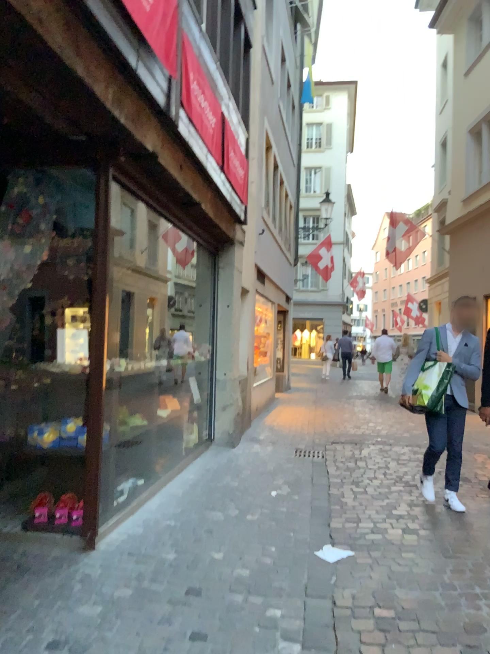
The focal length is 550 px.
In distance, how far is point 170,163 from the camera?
163 inches

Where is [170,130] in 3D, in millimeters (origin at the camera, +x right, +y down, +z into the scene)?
(-532, -1379, 3982)

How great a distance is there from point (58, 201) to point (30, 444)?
1.71m

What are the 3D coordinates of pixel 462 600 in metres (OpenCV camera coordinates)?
(1.14, 1.46, 2.85)

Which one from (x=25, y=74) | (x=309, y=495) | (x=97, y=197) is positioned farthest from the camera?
(x=309, y=495)

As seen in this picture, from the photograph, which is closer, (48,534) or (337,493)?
(48,534)

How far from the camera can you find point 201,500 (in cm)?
455

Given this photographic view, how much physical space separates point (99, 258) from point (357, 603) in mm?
2445

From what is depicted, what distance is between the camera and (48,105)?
9.23ft

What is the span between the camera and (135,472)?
4.61 m

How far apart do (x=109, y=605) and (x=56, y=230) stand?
2.76m

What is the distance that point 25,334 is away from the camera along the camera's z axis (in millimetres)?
3938

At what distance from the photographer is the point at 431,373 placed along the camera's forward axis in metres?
4.44

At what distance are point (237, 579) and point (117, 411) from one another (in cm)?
185

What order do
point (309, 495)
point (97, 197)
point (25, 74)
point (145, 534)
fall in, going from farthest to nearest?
point (309, 495), point (145, 534), point (97, 197), point (25, 74)

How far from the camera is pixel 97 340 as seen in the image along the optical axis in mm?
3416

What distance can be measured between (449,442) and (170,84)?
3462 millimetres

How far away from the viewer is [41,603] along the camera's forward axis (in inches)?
106

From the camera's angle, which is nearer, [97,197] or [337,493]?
[97,197]

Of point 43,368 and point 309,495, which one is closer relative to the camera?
point 43,368

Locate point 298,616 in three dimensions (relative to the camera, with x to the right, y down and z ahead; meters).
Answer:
(0.27, 1.46, 2.70)

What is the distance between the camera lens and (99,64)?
281 centimetres

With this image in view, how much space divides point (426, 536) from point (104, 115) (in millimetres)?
3431
